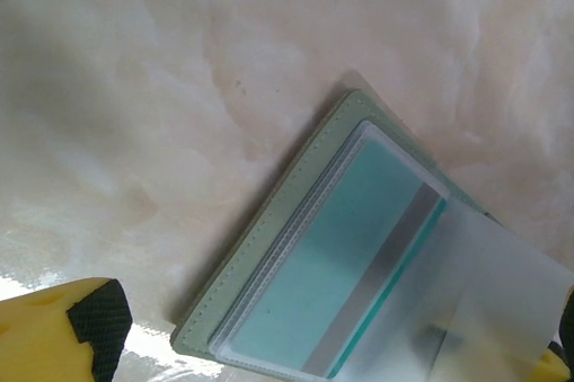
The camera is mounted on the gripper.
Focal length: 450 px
How much length does the teal credit card at (302, 313) have? Answer in a sentence. -> It measures roughly 3.6 inches.
